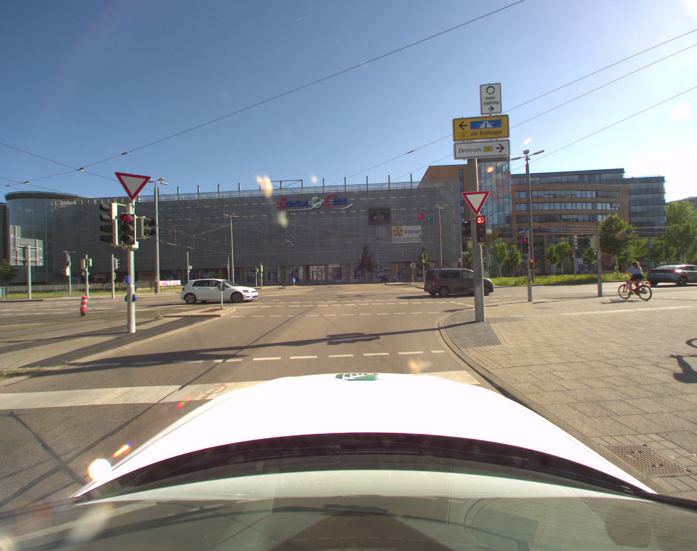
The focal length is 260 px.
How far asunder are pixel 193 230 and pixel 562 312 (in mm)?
82073

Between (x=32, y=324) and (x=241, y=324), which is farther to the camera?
(x=32, y=324)

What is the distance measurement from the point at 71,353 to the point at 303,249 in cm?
5906

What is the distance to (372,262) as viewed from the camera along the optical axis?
5316cm

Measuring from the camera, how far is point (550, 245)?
57.2m

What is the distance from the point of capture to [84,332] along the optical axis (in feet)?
23.5

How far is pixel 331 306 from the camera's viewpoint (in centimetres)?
1243

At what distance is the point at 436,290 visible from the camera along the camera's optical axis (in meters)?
16.3

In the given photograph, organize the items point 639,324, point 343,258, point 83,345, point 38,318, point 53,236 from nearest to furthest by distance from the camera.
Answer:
point 83,345
point 639,324
point 38,318
point 343,258
point 53,236

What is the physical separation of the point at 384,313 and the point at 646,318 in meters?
7.38

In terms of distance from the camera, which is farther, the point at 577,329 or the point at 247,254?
the point at 247,254

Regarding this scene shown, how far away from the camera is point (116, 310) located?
519 inches

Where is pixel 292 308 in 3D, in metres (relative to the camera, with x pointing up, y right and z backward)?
(-1.58, -2.81, -12.12)

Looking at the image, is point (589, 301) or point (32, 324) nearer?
point (32, 324)

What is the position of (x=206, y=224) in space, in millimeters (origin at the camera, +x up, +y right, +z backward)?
(12091, -36576, -64737)

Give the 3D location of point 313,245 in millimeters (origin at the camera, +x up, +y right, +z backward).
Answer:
(6722, -9732, -63295)

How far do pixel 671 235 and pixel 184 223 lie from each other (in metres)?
86.5

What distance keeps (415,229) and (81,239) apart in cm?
8550

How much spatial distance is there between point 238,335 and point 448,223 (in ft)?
203

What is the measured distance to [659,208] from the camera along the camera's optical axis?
72675mm

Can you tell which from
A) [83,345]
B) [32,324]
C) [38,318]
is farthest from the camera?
[38,318]

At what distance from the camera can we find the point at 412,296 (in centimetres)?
1698

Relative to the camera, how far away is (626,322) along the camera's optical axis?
6.59 metres
